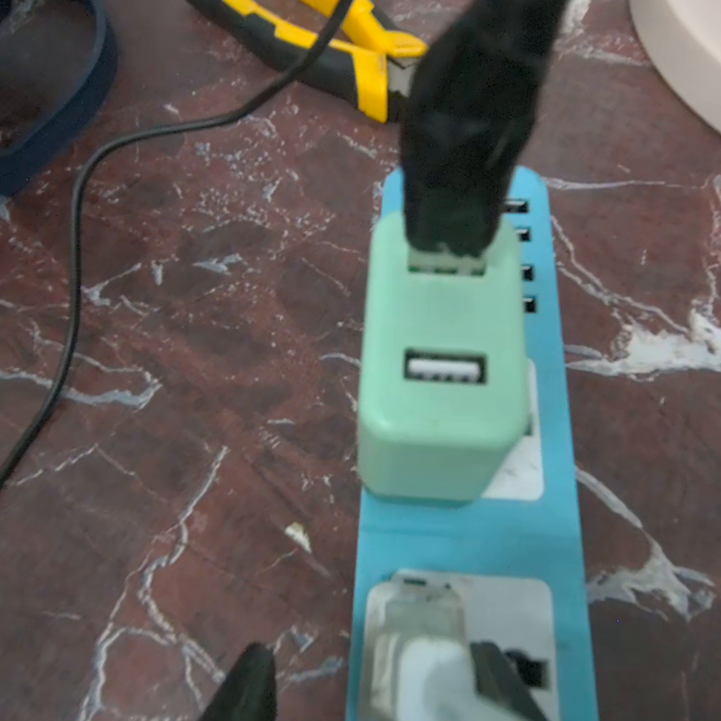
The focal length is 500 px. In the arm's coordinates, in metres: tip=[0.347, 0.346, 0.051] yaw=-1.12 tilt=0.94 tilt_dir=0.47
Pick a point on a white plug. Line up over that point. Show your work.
White plug: pixel (419, 685)
Spot straight below the gripper: (369, 668)
Offset right in the picture ~ 0.008 m
Offset up in the picture ~ -0.002 m
Picture right, in the arm's axes = (cos(yaw), sin(yaw)) = (cos(-1.12), sin(-1.12)) = (0.436, -0.900)
Picture up, in the arm's axes = (-sin(yaw), cos(yaw)) = (0.900, 0.436)
Move = offset right * picture right + offset up * picture up = 0.008 * (0.436, -0.900) + (-0.002) * (0.900, 0.436) = (0.002, -0.008) m
New position = tip + move = (0.347, 0.346) + (0.002, -0.008) = (0.349, 0.338) m
Length of the move = sqrt(0.002**2 + (-0.008)**2) = 0.008 m
Lined up before the move (within 0.02 m)? 0.008 < 0.02, so yes
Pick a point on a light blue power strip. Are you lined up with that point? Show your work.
Light blue power strip: pixel (468, 540)
Spot straight below the gripper: (369, 668)
Offset right in the picture ~ 0.021 m
Offset up in the picture ~ 0.023 m
Picture right, in the arm's axes = (cos(yaw), sin(yaw)) = (cos(-1.12), sin(-1.12)) = (0.436, -0.900)
Picture up, in the arm's axes = (-sin(yaw), cos(yaw)) = (0.900, 0.436)
Move = offset right * picture right + offset up * picture up = 0.021 * (0.436, -0.900) + 0.023 * (0.900, 0.436) = (0.030, -0.009) m
New position = tip + move = (0.347, 0.346) + (0.030, -0.009) = (0.377, 0.337) m
Length of the move = sqrt(0.030**2 + (-0.009)**2) = 0.031 m
Lined up (within 0.02 m)? 0.031 >= 0.02, so no
